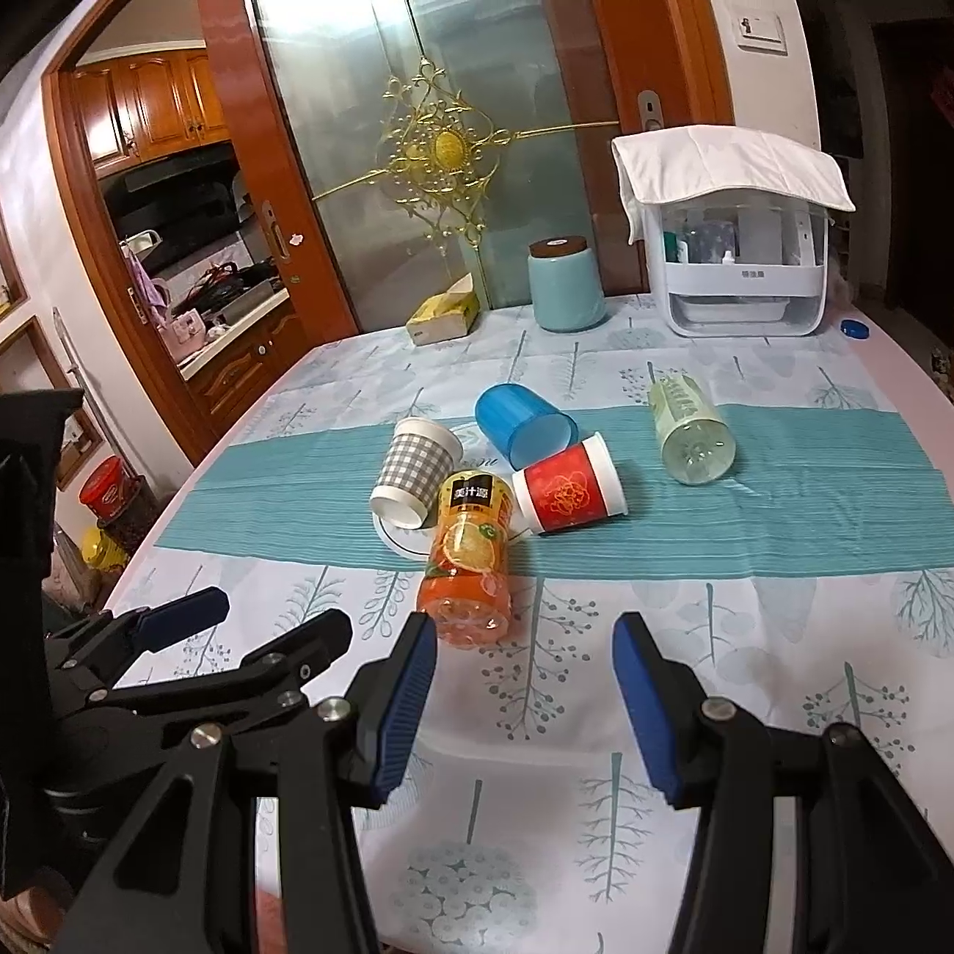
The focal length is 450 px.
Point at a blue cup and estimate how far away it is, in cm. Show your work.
Location: (512, 415)
Edge pixels: (495, 447), (547, 402)
Size in pixels = sqrt((547 - 495)**2 + (447 - 402)**2) = 69 px
Physical size ~ 6.4 cm
Distance from the camera = focal length * physical size / size in pixels = 450 * 6.4 / 69 = 41.7 cm
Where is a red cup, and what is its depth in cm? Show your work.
Location: (573, 488)
Edge pixels: (519, 507), (616, 471)
Size in pixels = sqrt((616 - 519)**2 + (507 - 471)**2) = 103 px
Physical size ~ 7.7 cm
Distance from the camera = focal length * physical size / size in pixels = 450 * 7.7 / 103 = 33.6 cm
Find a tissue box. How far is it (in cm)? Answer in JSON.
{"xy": [447, 316], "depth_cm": 68.8}
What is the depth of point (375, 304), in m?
0.840
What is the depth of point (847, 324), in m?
0.524
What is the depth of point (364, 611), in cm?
35.0
